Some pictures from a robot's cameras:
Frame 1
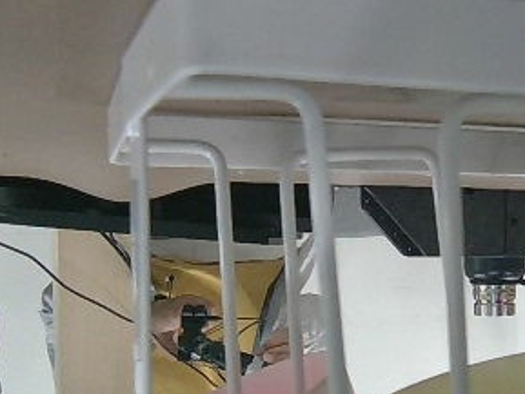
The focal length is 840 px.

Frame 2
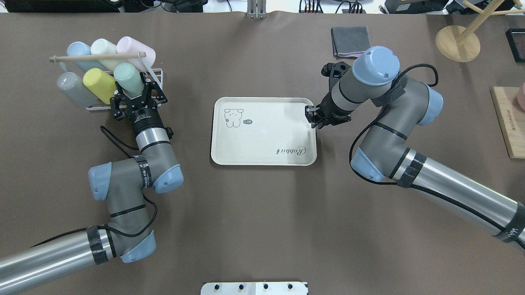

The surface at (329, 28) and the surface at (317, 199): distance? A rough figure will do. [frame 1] I'd say 4 centimeters.
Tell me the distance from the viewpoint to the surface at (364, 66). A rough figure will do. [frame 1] The camera is 12 centimeters from the surface at (364, 66).
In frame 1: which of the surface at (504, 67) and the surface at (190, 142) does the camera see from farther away The surface at (190, 142) is farther.
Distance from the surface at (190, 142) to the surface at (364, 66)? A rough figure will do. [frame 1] It's about 11 centimeters.
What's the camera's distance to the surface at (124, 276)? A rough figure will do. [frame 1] Around 109 centimeters.
